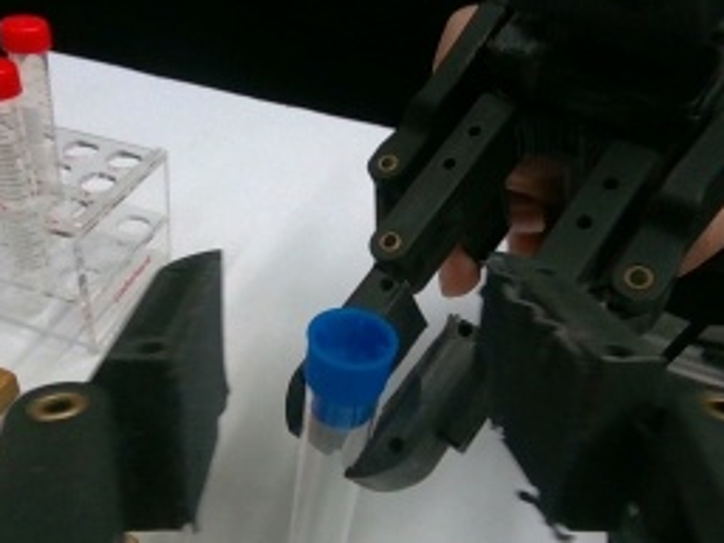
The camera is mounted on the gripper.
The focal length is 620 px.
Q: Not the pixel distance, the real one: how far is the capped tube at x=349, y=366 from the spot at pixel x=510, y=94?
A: Best guess: 9.1 cm.
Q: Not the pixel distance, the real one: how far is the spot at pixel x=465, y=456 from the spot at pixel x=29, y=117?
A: Best guess: 25.5 cm.
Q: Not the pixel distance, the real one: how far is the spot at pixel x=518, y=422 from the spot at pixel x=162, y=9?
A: Best guess: 117.8 cm.
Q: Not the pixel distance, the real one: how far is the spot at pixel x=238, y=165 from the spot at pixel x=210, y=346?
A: Best guess: 37.1 cm.
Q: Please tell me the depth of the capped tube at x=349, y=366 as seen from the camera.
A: I'd say 11.1 cm.
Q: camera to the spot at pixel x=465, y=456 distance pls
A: Around 27.4 cm.
